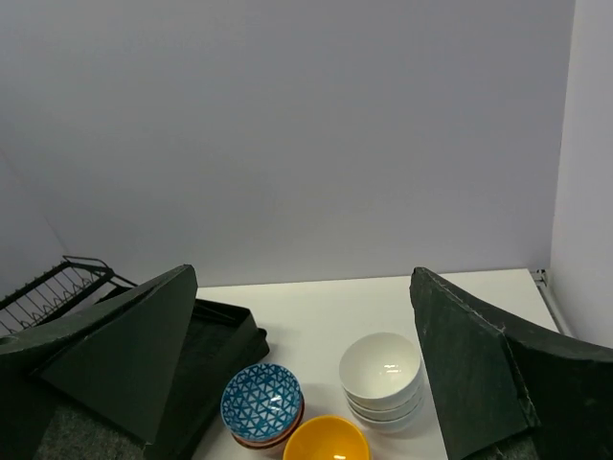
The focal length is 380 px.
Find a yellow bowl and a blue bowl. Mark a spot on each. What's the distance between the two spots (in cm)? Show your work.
Yellow bowl: at (329, 436), depth ~ 51.8 cm
Blue bowl: at (261, 400), depth ~ 57.8 cm
Gap in the image plane ~ 10.5 cm
Depth gap = 57.8 - 51.8 = 6.0 cm
Distance = sqrt(gap in the image plane**2 + depth gap**2) = sqrt(10.5**2 + 6.0**2) = 12.1 cm
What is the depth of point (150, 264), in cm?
100.0
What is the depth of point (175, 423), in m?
0.545
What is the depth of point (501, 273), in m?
0.792
